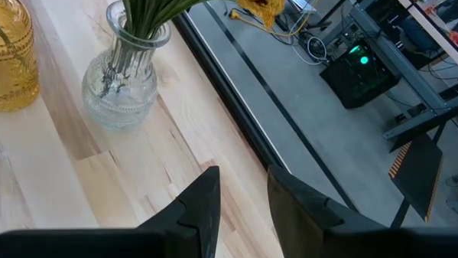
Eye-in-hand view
1. Do I correct left or right to get aligned with the yellow vase at pixel (5,72)?
Left.
2. How much should the hand move up or down, in its own frame, to line up with the yellow vase at pixel (5,72) in inches?
Up by 1.3 inches.
3. Guess how far the yellow vase at pixel (5,72) is from the lens. Report lengths in inches.
7.8 inches.
